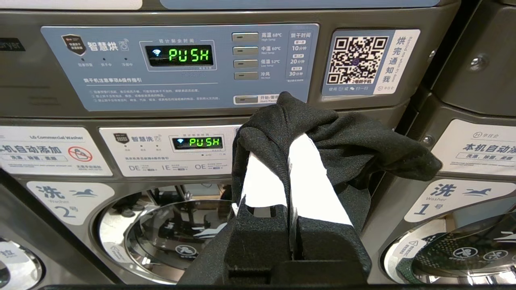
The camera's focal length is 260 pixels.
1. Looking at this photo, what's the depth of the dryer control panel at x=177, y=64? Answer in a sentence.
The dryer control panel at x=177, y=64 lies at roughly 28.7 cm from the camera.
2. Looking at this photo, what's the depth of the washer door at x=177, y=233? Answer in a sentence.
The washer door at x=177, y=233 lies at roughly 59.5 cm from the camera.
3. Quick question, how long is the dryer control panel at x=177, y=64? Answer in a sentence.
The span of the dryer control panel at x=177, y=64 along its longest direction is 27.4 cm.
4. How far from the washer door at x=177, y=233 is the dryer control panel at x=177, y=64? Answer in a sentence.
The distance of the dryer control panel at x=177, y=64 from the washer door at x=177, y=233 is about 43.3 cm.
